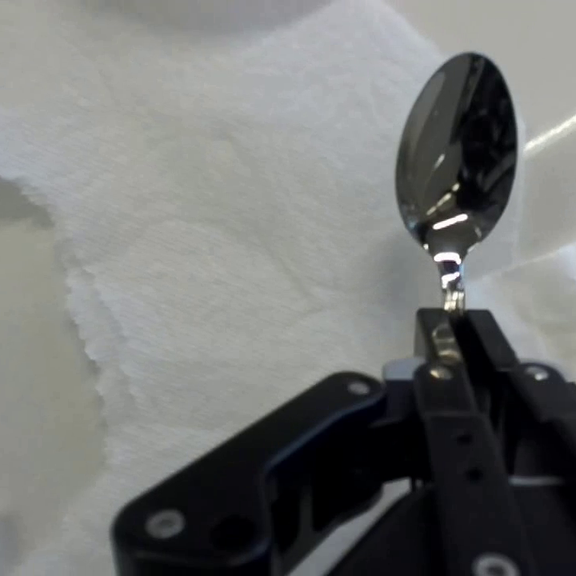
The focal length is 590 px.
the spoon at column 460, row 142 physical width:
3.3 centimeters.
